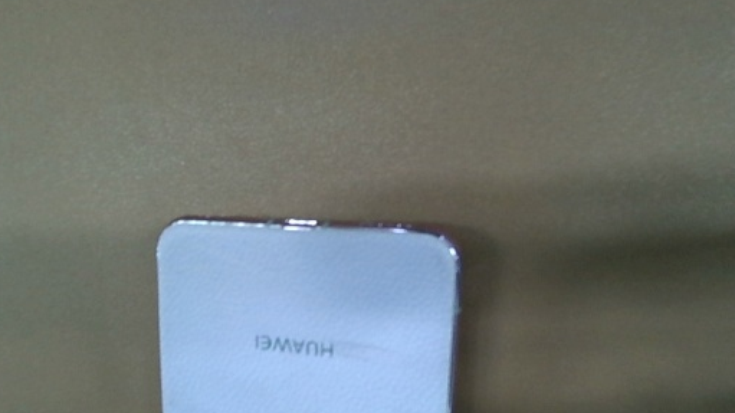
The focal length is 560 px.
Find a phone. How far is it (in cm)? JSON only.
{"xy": [305, 376], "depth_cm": 13.5}
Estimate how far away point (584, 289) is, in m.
0.136
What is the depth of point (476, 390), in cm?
14.5
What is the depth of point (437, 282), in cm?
12.5
